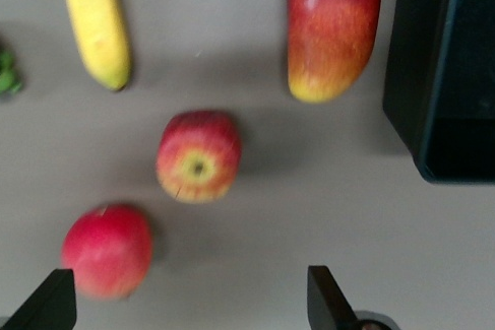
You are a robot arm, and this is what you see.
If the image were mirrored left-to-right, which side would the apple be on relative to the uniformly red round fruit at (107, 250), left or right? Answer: left
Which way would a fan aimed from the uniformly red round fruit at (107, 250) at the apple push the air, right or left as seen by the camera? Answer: right
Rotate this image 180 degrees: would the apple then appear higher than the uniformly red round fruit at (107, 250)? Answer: no
